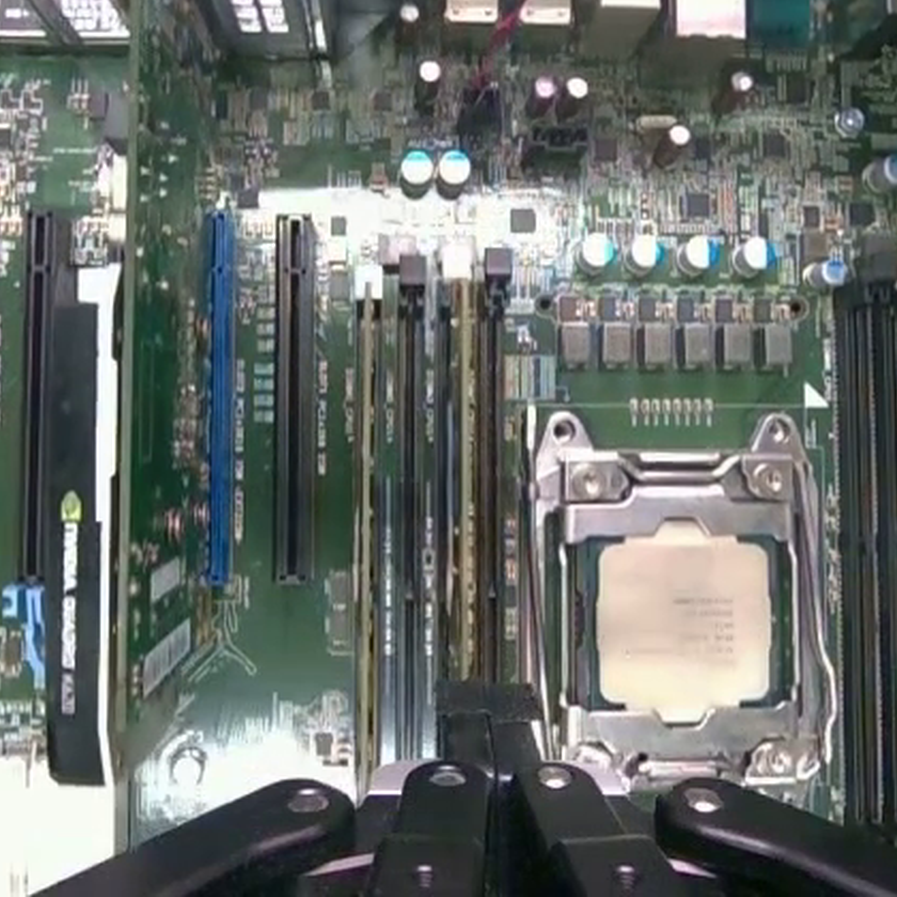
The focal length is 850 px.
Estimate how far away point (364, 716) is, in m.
0.207
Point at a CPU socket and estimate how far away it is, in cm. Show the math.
Location: (682, 667)
Edge pixels: (541, 601), (825, 601)
Size in the image = 825 - 541 = 284 px
Physical size: about 7.2 cm
Distance = focal length * physical size / size in the image = 850 * 7.2 / 284 = 21.5 cm
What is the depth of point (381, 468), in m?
0.211
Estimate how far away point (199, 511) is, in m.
0.187
